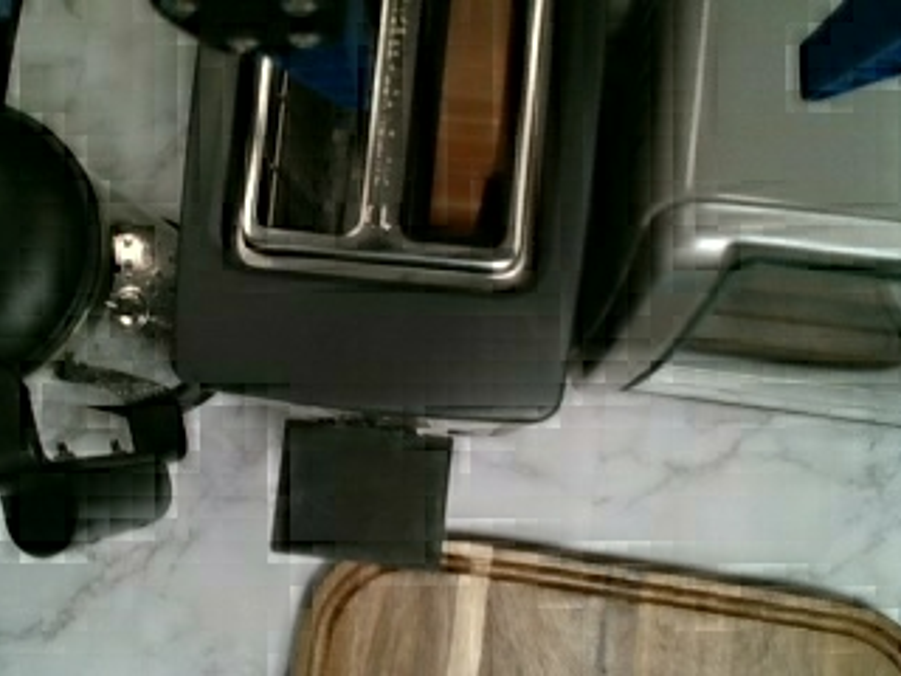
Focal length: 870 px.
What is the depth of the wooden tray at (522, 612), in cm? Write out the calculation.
Actual span ~ 27.1 cm
Edge pixels: (305, 609), (865, 609)
Span in pixels = 865 - 305 = 560 px
Depth = focal length * actual span / span in pixels = 870 * 27.1 / 560 = 42.1 cm
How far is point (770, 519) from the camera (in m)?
0.440
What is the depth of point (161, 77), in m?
0.486
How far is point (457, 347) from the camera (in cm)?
27.7
